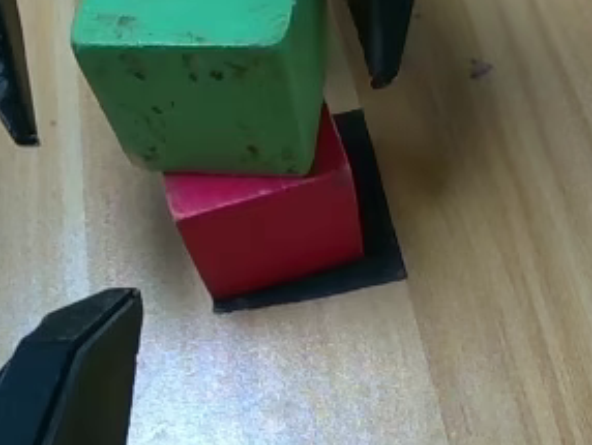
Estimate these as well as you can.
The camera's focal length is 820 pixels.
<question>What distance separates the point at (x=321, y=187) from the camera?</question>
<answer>170 millimeters</answer>
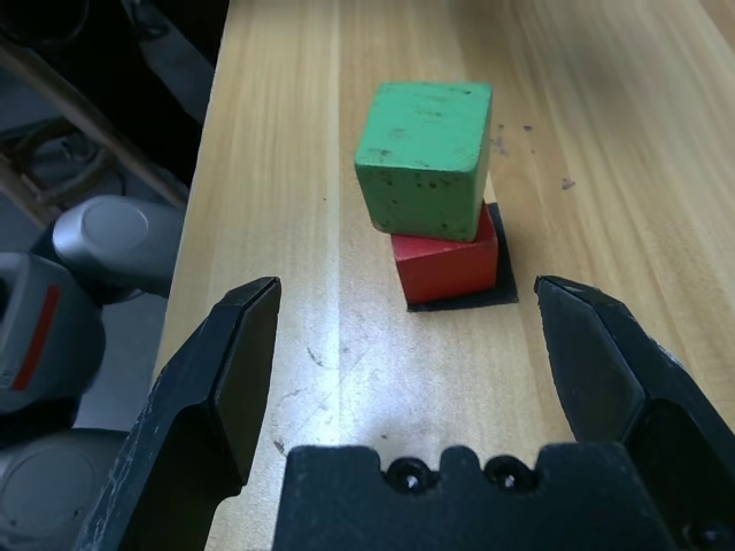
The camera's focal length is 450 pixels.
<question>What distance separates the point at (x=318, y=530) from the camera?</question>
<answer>54 millimeters</answer>
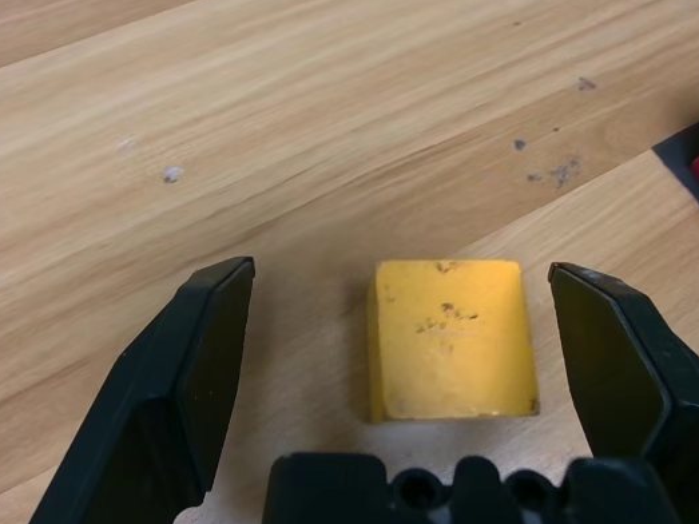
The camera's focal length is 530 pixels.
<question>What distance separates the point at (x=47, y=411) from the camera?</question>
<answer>154 millimeters</answer>
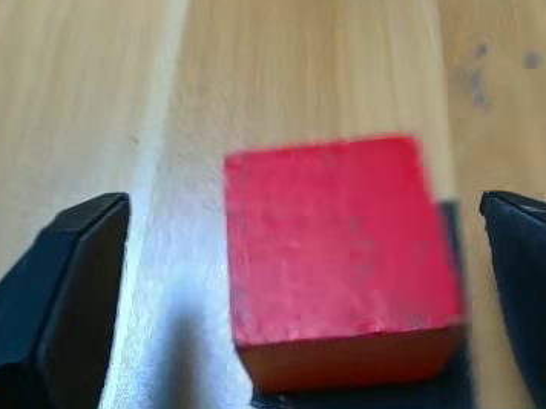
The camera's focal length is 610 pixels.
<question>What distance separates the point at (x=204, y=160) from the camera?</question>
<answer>163 millimeters</answer>
